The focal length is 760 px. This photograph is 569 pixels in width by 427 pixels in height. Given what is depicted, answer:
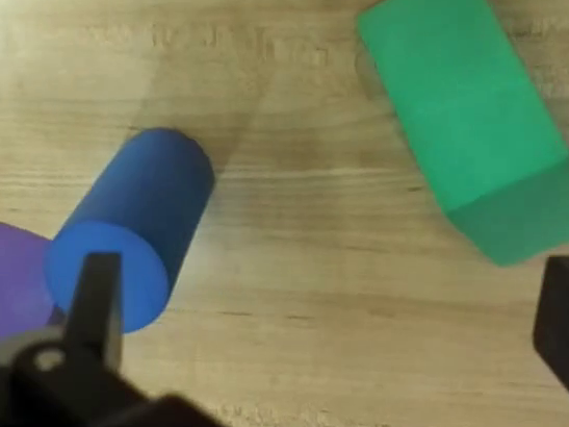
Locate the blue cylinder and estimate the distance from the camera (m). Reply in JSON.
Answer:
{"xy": [147, 214], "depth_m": 0.214}

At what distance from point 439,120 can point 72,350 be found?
0.142 metres

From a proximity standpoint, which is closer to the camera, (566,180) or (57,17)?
(566,180)

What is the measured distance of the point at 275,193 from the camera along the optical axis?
28.5 centimetres

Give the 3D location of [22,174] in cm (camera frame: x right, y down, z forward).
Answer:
(-10.4, -1.5, 29.2)

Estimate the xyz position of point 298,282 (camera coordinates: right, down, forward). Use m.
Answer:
(0.005, 0.027, 0.302)

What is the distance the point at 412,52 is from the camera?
0.232 m

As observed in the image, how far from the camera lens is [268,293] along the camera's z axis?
30.5 cm

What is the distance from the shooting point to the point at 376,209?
28.4cm

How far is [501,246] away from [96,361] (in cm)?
17.6

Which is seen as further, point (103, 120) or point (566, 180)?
point (103, 120)

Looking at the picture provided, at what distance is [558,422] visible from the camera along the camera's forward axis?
0.319 metres

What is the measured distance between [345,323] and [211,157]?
0.283ft

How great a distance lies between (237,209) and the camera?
0.949 ft

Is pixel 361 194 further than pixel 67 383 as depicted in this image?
Yes

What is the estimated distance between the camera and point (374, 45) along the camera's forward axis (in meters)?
0.240

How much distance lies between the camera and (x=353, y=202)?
0.284m

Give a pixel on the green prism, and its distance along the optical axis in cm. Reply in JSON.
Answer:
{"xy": [477, 110], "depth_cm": 21.9}

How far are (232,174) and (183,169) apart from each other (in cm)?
3.4
